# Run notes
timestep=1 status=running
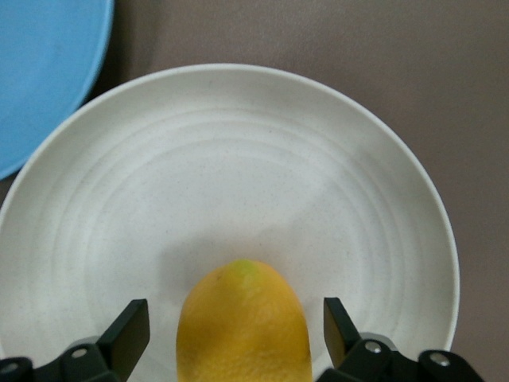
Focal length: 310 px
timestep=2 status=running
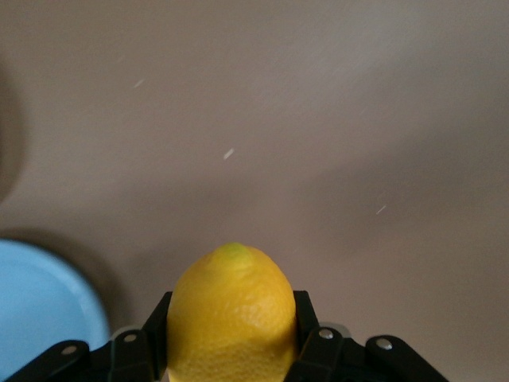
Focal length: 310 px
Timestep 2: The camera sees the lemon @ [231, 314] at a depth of 0.121 meters.
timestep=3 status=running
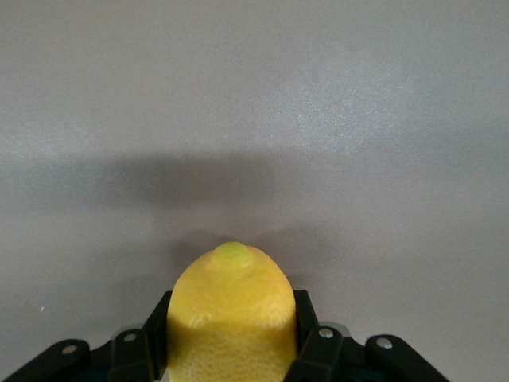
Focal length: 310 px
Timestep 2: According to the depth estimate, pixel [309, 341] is 0.109 meters from the camera.
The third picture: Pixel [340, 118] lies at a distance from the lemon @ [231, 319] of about 0.119 meters.
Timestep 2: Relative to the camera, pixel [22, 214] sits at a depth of 0.295 meters.
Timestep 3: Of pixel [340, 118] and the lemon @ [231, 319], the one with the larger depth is pixel [340, 118].
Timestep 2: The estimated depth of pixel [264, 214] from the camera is 0.306 meters.
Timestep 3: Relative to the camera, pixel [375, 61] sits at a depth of 0.167 meters.
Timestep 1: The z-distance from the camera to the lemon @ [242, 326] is 0.121 meters.
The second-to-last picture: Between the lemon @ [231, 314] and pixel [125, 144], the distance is 0.221 meters.
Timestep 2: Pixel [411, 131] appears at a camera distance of 0.296 meters.
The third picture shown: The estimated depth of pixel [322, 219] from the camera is 0.180 meters.
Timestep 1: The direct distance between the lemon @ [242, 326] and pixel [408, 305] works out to 0.096 meters.
